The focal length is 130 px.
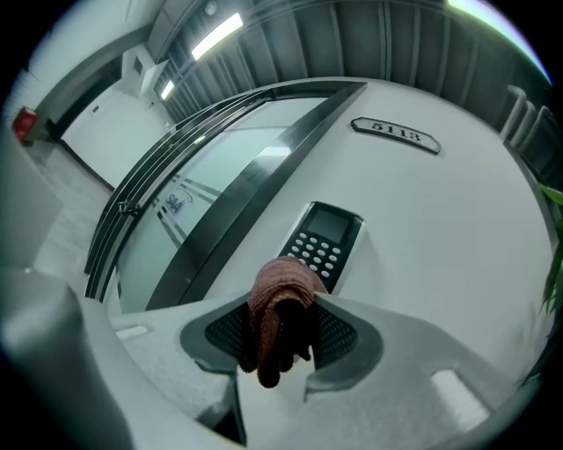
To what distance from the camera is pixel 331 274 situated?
0.124m

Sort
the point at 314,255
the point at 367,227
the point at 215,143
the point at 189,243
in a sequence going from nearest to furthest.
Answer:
1. the point at 314,255
2. the point at 367,227
3. the point at 189,243
4. the point at 215,143

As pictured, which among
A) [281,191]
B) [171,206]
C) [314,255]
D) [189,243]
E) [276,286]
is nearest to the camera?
[276,286]

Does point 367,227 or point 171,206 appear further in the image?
point 171,206

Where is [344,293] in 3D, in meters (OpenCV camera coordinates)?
(0.074, 0.083, 0.140)

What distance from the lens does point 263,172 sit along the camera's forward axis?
0.754ft

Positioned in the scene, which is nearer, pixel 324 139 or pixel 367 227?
pixel 367 227

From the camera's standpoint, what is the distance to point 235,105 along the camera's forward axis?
28.82 inches

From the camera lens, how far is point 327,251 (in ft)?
0.447

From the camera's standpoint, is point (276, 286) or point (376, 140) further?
point (376, 140)

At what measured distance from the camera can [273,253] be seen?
190 millimetres

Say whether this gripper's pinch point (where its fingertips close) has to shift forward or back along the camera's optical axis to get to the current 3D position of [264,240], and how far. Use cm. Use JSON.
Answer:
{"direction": "forward", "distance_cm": 9.8}

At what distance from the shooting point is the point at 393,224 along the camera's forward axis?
0.529 ft

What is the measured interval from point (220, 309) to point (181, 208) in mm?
514

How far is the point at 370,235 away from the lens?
0.166 meters

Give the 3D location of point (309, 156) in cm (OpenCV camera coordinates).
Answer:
(6.1, -15.9, 28.3)

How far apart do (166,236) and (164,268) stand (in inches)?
4.98

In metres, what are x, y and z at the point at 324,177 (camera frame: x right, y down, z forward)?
(0.079, -0.089, 0.239)

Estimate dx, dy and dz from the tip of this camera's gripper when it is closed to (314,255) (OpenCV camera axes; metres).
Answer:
(0.041, -0.020, 0.032)

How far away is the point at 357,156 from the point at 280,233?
9.39 inches

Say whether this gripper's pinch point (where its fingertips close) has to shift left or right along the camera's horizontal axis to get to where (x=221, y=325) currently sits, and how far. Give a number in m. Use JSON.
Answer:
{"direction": "left", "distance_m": 0.026}

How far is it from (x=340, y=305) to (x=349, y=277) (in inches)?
3.69

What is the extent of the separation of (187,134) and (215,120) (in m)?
0.265

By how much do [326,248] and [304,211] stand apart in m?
0.059

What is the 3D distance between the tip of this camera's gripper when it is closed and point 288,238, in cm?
6.5

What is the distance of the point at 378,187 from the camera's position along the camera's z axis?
0.652 feet

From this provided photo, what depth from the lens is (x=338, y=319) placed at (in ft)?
0.198
